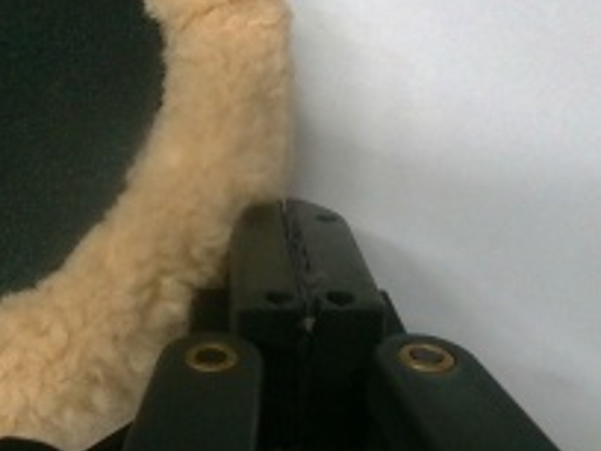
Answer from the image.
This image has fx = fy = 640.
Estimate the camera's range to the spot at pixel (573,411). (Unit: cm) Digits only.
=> 10.8
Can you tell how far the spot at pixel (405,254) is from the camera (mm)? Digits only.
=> 120
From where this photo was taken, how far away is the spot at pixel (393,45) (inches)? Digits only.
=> 5.5
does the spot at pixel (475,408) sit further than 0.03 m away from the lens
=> yes
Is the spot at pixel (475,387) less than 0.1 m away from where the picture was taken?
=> yes
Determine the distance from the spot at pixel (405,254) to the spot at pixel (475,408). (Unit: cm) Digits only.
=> 5.4
